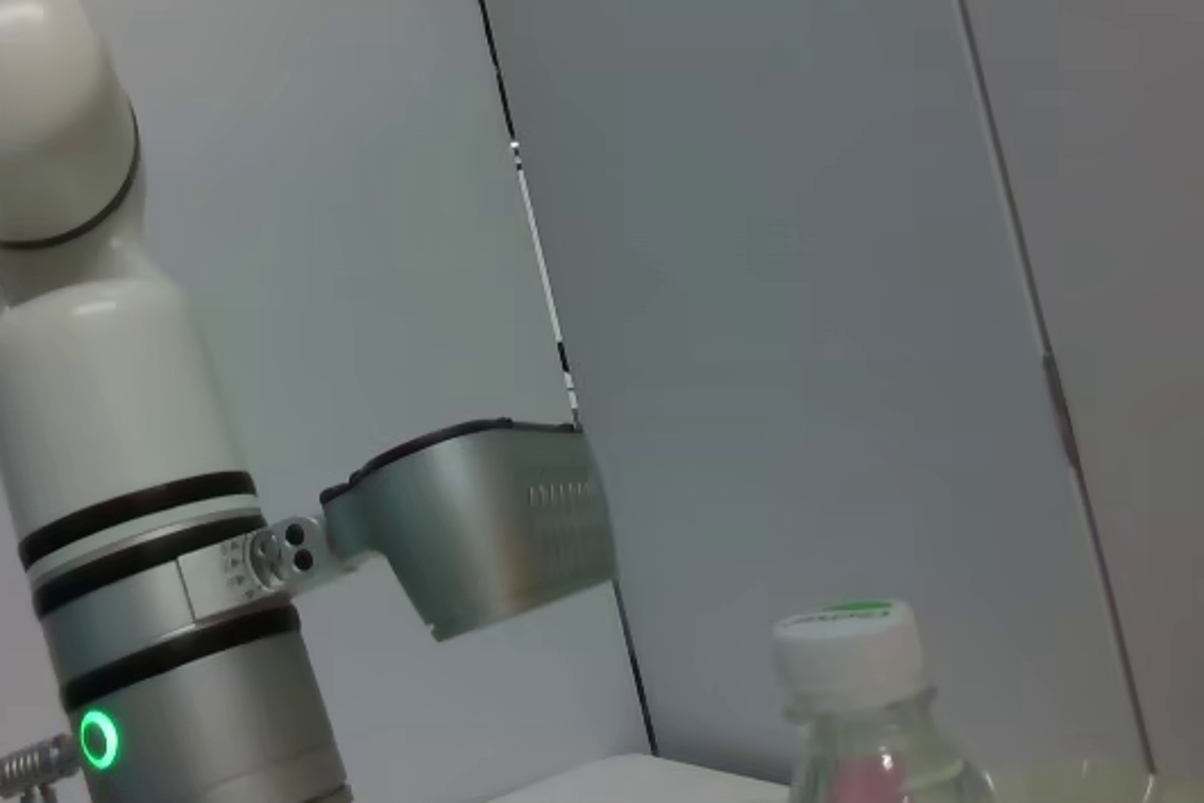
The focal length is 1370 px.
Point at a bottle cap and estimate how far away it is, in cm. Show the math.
Position in the image: (849, 658)
Opposite edges: (781, 675), (918, 641)
Apparent size = sqrt((918 - 781)^2 + (675 - 641)^2) = 141 px
True size ≈ 3.0 cm
Distance = focal length * true size / apparent size = 1370 * 3.0 / 141 = 29.1 cm
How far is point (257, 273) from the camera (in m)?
0.863
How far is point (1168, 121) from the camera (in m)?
0.510
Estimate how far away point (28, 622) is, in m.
0.782
